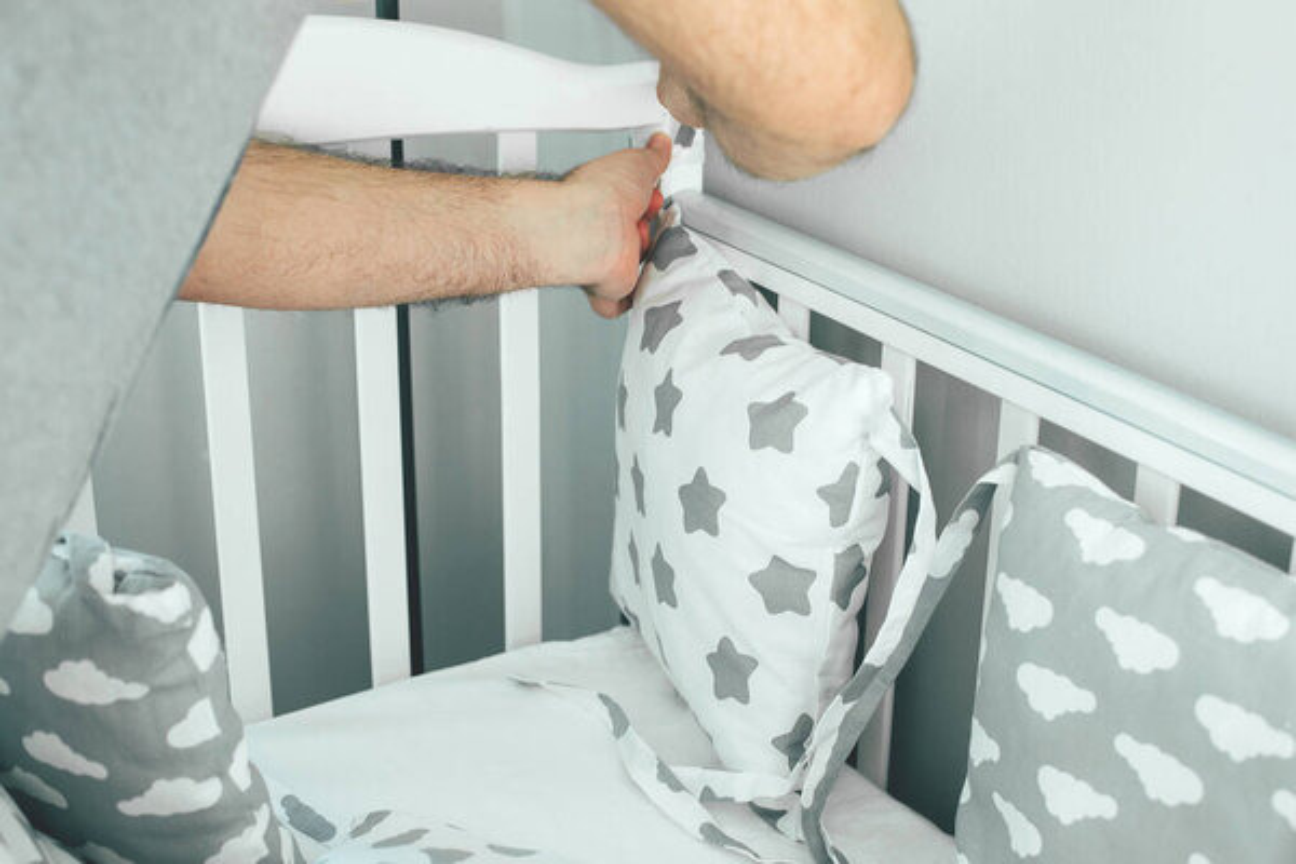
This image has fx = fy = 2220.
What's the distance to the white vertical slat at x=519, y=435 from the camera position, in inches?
57.7 in
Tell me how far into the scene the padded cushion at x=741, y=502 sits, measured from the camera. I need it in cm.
129.1 cm
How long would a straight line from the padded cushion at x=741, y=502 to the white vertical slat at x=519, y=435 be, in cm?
22.7 cm
